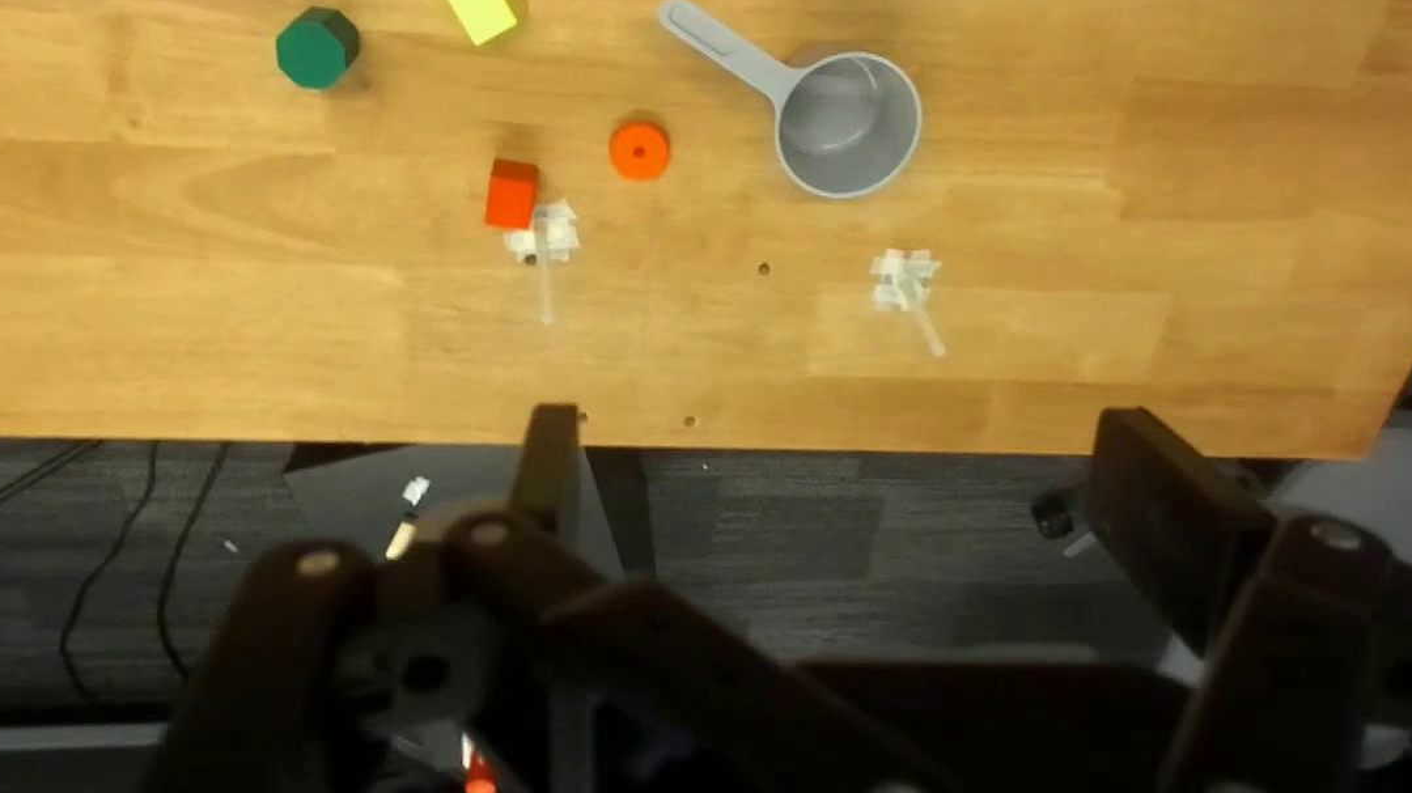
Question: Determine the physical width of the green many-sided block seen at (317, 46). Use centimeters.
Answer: Approx. 4.8 cm.

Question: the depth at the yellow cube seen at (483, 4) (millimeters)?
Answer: Approx. 535 mm.

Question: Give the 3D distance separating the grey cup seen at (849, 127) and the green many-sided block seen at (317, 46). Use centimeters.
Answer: Approx. 32.1 cm.

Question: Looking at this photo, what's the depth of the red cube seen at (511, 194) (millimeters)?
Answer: Approx. 582 mm.

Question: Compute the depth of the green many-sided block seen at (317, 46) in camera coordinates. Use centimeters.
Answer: Approx. 53.1 cm.

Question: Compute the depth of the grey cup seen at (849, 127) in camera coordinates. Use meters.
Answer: Approx. 0.608 m.

